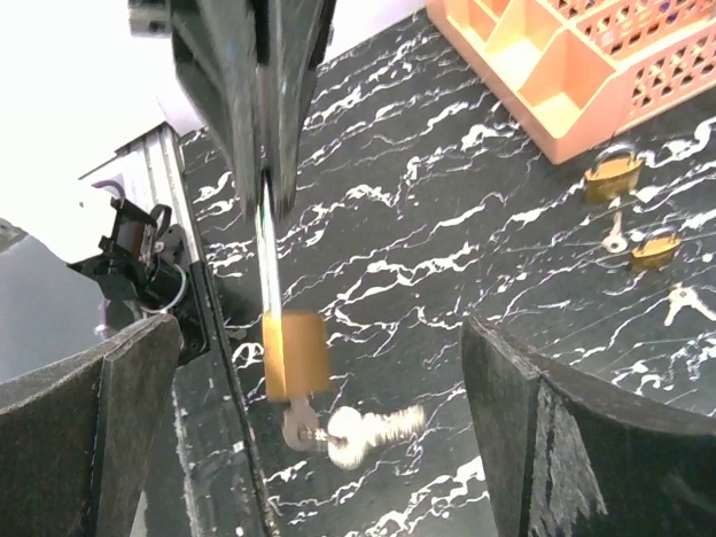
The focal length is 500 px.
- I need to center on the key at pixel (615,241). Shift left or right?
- right
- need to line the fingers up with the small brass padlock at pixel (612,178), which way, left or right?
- right
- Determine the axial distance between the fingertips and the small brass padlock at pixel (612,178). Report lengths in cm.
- 26.8 centimetres
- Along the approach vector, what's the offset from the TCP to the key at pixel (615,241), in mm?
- 227 millimetres
